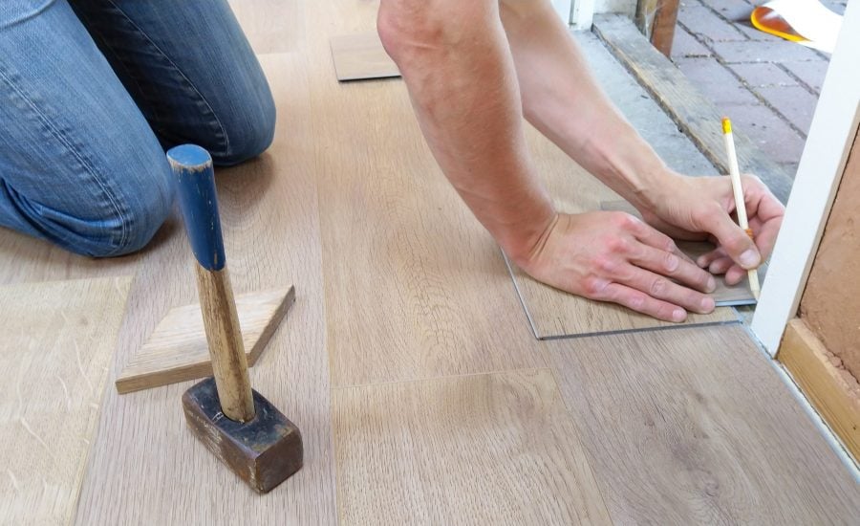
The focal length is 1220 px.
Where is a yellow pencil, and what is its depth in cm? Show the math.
Location: (738, 195)
Opposite edges: (724, 117), (757, 298)
Apparent size = √((757 - 724)² + (298 - 117)²) = 184 px
Real size ≈ 15.5 cm
Distance from the camera = focal length × real size / apparent size = 1220 × 15.5 / 184 = 102.8 cm
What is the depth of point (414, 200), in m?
1.166
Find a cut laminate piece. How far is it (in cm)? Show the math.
Location: (590, 314)
Opposite edges: (523, 304), (735, 321)
Apparent size = √((735 - 523)² + (321 - 304)²) = 213 px
Real size ≈ 17.6 cm
Distance from the camera = focal length × real size / apparent size = 1220 × 17.6 / 213 = 100.8 cm
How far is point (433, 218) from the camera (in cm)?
113.9
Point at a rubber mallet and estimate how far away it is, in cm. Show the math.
Location: (230, 383)
Opposite edges: (184, 144), (262, 492)
Apparent size = √((262 - 184)² + (492 - 144)²) = 357 px
Real size ≈ 24.9 cm
Distance from the camera = focal length × real size / apparent size = 1220 × 24.9 / 357 = 85.1 cm
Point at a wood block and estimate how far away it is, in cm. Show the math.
Location: (192, 346)
Opposite edges: (116, 383), (293, 298)
Apparent size = √((293 - 116)² + (383 - 298)²) = 196 px
Real size ≈ 15.7 cm
Distance from the camera = focal length × real size / apparent size = 1220 × 15.7 / 196 = 97.7 cm
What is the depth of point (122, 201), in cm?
106.9
